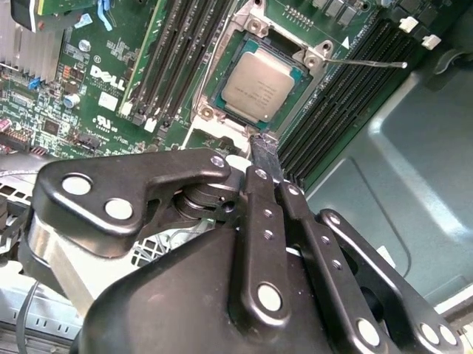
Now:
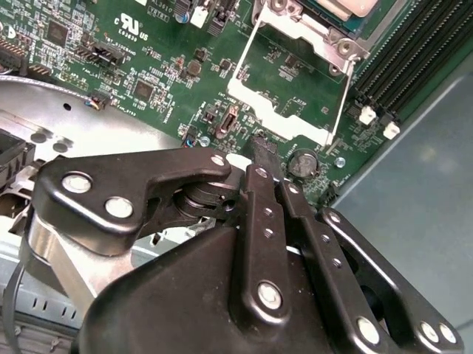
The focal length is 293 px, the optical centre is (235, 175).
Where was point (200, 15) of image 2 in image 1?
[151, 123]
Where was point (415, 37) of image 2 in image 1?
[309, 132]
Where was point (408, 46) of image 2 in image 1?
[304, 137]
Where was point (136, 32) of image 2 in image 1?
[108, 127]
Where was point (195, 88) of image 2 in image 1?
hidden
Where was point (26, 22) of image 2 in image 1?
[29, 120]
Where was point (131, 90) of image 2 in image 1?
hidden
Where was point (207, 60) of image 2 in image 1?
[161, 145]
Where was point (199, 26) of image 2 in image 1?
[151, 130]
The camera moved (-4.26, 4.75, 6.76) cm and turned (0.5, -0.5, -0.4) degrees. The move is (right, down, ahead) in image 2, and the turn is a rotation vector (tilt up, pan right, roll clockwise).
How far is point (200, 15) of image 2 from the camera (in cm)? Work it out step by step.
Same point in image 1: (151, 123)
Lens distortion: small
Without the rotation = (151, 123) rotated by (-0.5, 0.5, 0.4) degrees = (154, 125)
Parallax in y = 125 − 15 = 110 px
Pixels from centre = 125 − 175 = -50 px
Depth = (focal length × move down − pixels from centre × move ahead) ÷ parallax = (293 × 4.75 − (-50) × 6.76) ÷ 110 = (1391.75 − (-338)) ÷ 110 = 1729.75 ÷ 110 = 15.7 cm
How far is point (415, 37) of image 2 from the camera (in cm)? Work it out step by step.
Same point in image 1: (309, 132)
Lens distortion: small
Without the rotation = (309, 132) rotated by (-0.5, 0.5, 0.4) degrees = (312, 135)
Parallax in x = 312 − 415 = -103 px
Pixels from centre = 312 − 235 = 77 px
Depth = (focal length × move right − pixels from centre × move ahead) ÷ parallax = (293 × (-4.26) − 77 × 6.76) ÷ (-103) = (-1248.18 − 520.52) ÷ (-103) = -1768.7 ÷ (-103) = 17.2 cm
